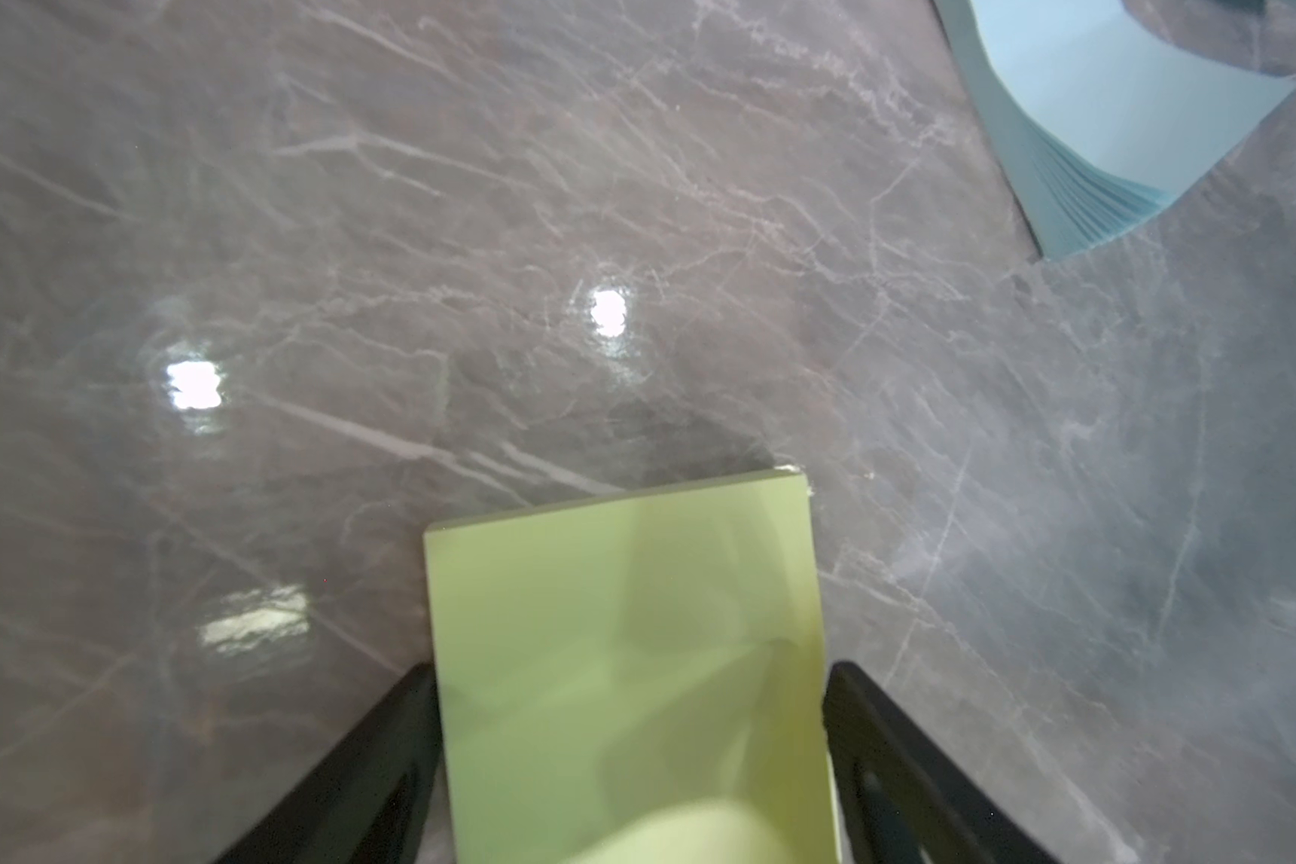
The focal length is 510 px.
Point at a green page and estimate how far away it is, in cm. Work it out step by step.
Pixel: (631, 630)
Edges: (441, 700), (825, 665)
Size in pixels = √((825 - 441)² + (700 - 665)²) = 386 px
True size ≈ 7.1 cm
Distance from the camera = focal length × true size / size in pixels = 510 × 7.1 / 386 = 9.4 cm
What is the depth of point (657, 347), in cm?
11.0
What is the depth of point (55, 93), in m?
0.080
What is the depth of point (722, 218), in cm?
11.3
